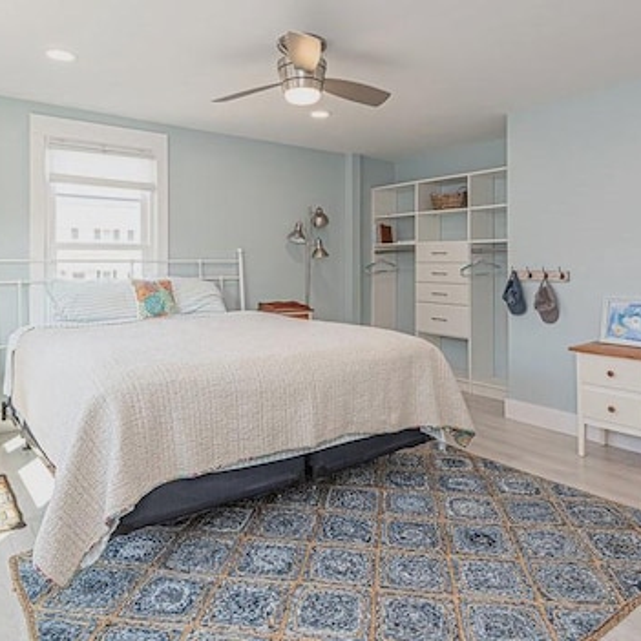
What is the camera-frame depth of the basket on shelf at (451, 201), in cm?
522.7
